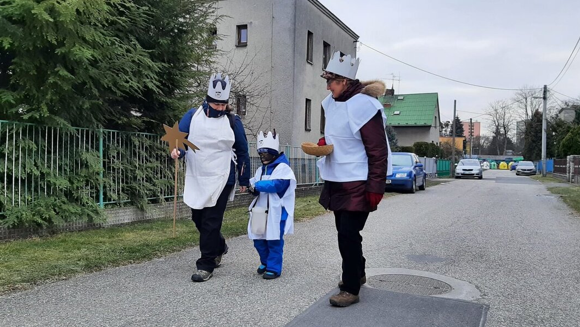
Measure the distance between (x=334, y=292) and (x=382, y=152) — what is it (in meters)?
1.44

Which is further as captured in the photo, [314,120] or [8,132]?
[314,120]

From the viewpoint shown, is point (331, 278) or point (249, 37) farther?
point (249, 37)

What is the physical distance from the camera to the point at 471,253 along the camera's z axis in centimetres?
650

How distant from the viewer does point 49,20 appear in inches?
239

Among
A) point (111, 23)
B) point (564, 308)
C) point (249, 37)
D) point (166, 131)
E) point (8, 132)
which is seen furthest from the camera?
point (249, 37)

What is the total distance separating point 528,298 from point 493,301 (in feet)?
1.37

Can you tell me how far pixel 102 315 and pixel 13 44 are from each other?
14.4ft

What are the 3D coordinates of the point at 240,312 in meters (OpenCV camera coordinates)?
(-0.40, 1.20, 3.79)

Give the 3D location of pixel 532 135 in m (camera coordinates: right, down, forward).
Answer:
(38.73, -4.47, 75.35)

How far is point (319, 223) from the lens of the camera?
9.20 m

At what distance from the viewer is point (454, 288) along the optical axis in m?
4.65

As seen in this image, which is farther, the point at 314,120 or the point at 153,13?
the point at 314,120

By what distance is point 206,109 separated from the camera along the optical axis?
489 cm

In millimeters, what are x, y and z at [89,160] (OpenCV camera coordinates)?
(-3167, -52, 7360)

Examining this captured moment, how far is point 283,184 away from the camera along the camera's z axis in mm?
4783

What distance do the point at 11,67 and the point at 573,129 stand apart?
4114cm

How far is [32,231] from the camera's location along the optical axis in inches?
258

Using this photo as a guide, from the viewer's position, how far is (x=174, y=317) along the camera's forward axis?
363 cm

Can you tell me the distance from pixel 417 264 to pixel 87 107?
540 cm

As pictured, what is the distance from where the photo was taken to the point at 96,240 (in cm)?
655

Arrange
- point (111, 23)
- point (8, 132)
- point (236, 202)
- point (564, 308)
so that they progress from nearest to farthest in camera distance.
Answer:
point (564, 308) < point (8, 132) < point (111, 23) < point (236, 202)

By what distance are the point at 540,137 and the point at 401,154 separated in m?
65.5
